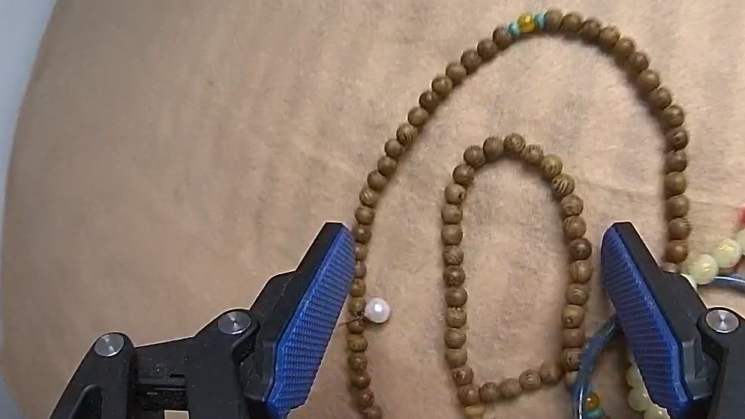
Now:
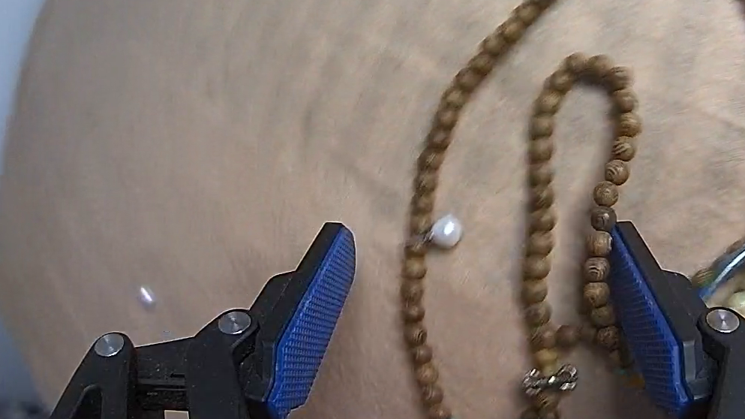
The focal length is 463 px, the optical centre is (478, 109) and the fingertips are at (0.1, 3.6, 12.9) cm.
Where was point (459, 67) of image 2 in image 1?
[371, 168]
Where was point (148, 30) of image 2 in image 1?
[118, 137]
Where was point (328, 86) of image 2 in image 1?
[271, 189]
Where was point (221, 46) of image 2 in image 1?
[181, 153]
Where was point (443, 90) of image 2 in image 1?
[359, 190]
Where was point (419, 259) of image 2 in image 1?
[359, 335]
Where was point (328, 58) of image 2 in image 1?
[267, 162]
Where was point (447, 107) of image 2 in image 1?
[364, 205]
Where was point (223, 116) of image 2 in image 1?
[190, 217]
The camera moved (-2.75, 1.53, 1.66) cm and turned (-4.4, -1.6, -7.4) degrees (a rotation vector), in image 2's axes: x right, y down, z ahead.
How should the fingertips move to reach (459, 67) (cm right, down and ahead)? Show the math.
In image 1: (371, 168)
Lens distortion: small
Corrected for the turn = (371, 168) rotated by (4.4, 1.6, 7.4) degrees = (381, 119)
Parallax in x = 381 − 459 = -78 px
Pixels from centre = 381 − 478 = -97 px
Depth = (focal length × move right − pixels from centre × move ahead) / parallax = (463 × (-2.75) − (-97) × 1.66) / (-78) = (-1273.25 − (-161.02)) / (-78) = -1112.23 / (-78) = 14.3 cm
Right of the camera = (x − centre x) × depth / focal length = (459 − 478) × 14.3 / 463 = -0.6 cm
Down from the camera = (y − centre y) × depth / focal length = (67 − 109) × 14.3 / 463 = -1.3 cm
Offset = (right, down, depth) − fingertips = (-0.6, -1.3, 14.3) − (0.1, 3.6, 12.9) = (-0.7, -4.9, 1.4) cm
Between the fingers? no
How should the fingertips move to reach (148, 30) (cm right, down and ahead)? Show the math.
In image 1: (118, 137)
Lens distortion: too large to triangulate
Estimated depth ≈ 19.4 cm
Right of the camera ≈ -17.2 cm
Down from the camera ≈ -4.1 cm
Offset = (right, down, depth) − fingertips = (-17.2, -4.1, 19.4) − (0.1, 3.6, 12.9) = (-17.3, -7.7, 6.5) cm
Between the fingers? no
